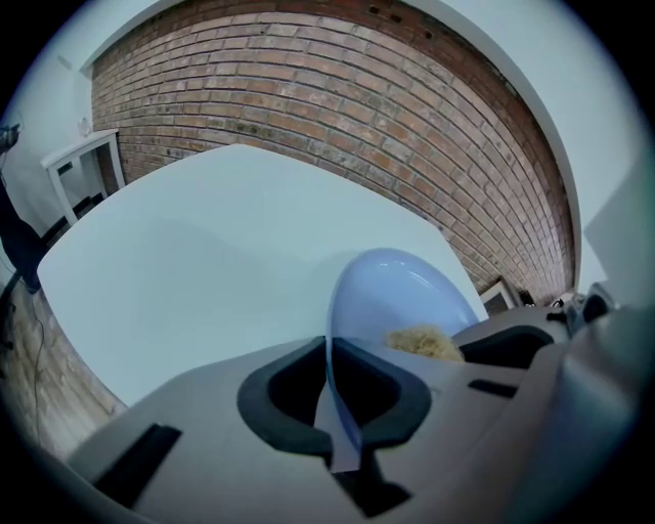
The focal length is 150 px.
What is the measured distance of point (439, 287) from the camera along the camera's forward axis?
7.87 inches

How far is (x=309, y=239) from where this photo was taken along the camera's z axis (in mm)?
219

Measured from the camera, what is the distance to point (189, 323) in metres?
0.097

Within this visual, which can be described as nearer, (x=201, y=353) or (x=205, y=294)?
(x=201, y=353)

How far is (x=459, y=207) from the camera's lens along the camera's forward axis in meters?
0.551

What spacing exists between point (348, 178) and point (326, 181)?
221mm

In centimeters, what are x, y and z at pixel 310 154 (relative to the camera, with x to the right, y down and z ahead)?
(-6.3, -42.2, 52.7)

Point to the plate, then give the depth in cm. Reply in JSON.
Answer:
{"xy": [399, 297], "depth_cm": 18.2}

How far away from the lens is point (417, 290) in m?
0.195

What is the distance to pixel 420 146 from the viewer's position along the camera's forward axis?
44.0 centimetres

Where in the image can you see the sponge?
[422, 341]

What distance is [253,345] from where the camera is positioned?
11.1 cm

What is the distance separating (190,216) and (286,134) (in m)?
0.536

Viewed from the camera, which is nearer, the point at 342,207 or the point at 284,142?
the point at 342,207

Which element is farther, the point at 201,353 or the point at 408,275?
the point at 408,275

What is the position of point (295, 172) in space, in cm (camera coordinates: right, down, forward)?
(-8.4, -23.9, 37.3)

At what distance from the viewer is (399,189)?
56.7 cm

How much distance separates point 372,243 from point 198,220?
275mm

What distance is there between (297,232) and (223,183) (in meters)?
0.178
